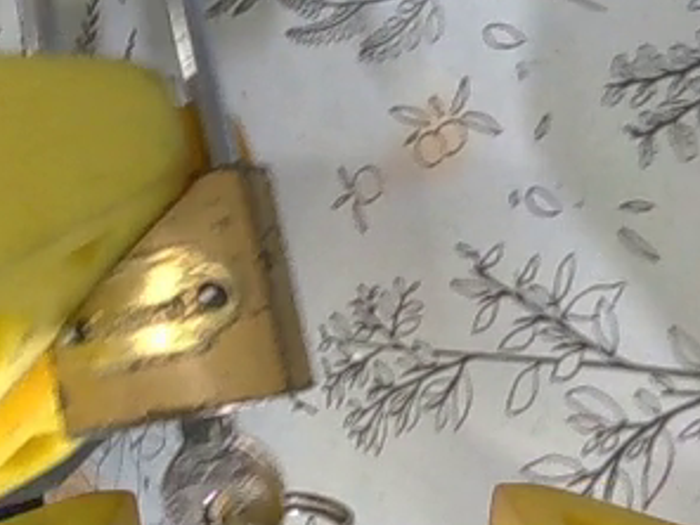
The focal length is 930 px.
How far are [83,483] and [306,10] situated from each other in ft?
0.35

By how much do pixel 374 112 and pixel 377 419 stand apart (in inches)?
1.79

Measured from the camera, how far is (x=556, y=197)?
4.62 inches

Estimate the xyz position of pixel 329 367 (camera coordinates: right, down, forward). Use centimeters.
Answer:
(-0.3, 1.6, 14.4)

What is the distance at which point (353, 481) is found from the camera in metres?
0.14

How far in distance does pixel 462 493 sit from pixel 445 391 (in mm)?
13

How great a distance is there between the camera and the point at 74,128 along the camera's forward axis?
0.09 meters

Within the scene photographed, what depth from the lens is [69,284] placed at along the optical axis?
0.10 metres

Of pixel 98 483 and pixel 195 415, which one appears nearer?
pixel 195 415

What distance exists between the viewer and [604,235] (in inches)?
4.44

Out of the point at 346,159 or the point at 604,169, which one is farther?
the point at 346,159

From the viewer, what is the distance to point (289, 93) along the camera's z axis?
154mm

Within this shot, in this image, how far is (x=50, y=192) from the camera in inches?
3.57

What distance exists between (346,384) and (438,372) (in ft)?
0.06

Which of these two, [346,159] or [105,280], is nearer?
[105,280]

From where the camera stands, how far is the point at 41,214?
0.09 m

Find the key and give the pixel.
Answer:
(223,504)

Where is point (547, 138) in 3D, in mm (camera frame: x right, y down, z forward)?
(25, -16, 119)

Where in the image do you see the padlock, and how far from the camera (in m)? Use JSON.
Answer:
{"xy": [199, 313], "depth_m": 0.097}
